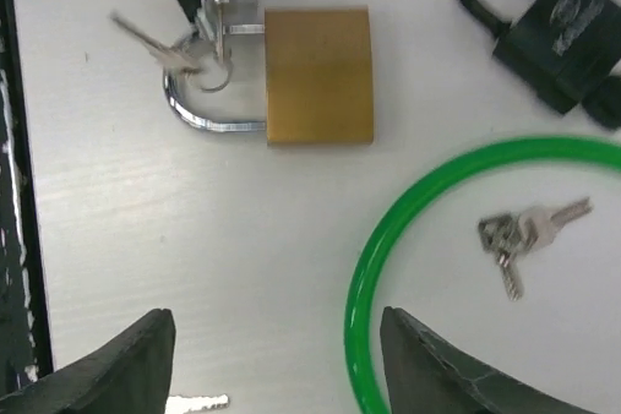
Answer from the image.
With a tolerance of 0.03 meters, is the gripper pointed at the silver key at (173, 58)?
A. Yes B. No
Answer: B.
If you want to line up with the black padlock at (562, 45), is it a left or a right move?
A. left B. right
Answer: B.
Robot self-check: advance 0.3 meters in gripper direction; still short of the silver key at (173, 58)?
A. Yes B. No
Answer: B.
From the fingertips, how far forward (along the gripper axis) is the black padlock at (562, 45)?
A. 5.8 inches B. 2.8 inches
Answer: A.
